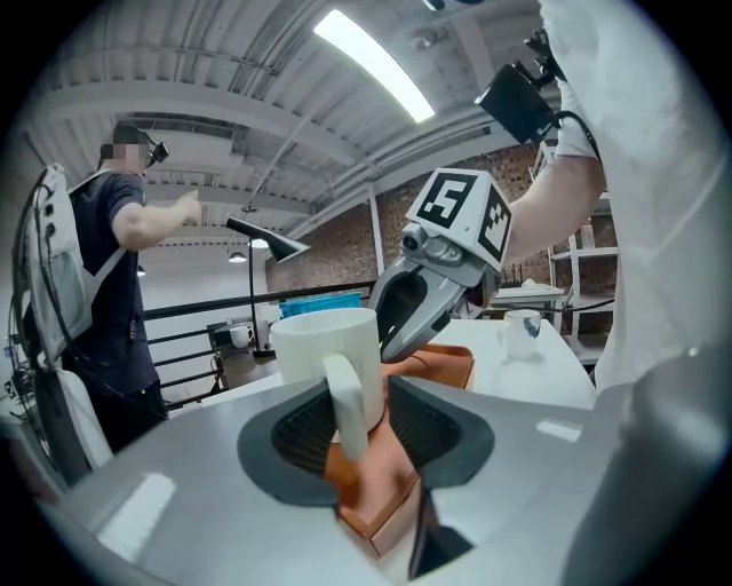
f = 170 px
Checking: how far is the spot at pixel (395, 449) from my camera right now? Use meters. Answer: 0.095
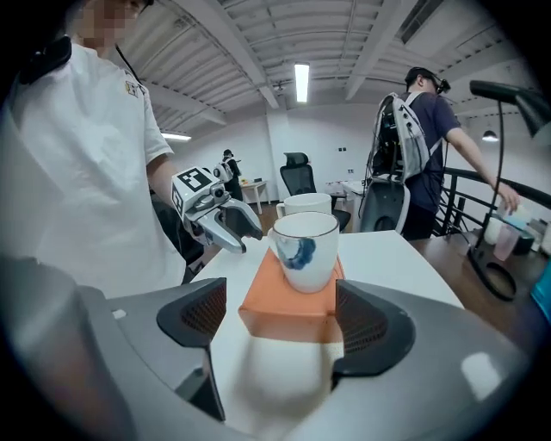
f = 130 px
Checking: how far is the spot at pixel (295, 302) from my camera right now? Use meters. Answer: 0.139
